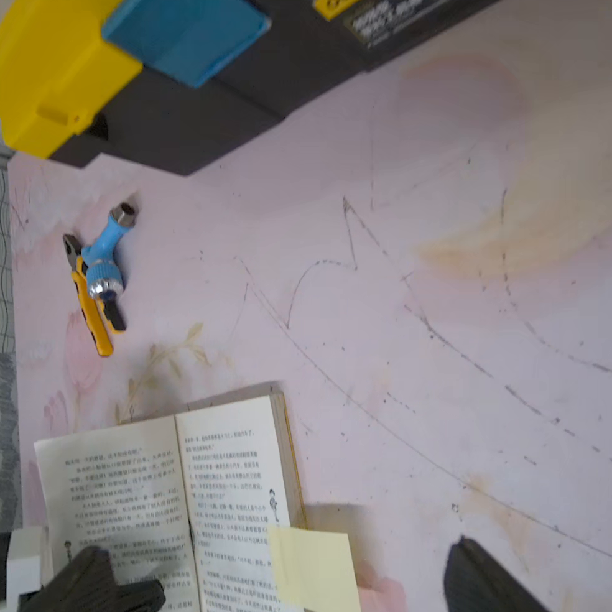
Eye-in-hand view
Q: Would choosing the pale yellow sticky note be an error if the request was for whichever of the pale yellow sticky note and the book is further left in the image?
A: Yes
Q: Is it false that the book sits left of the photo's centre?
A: No
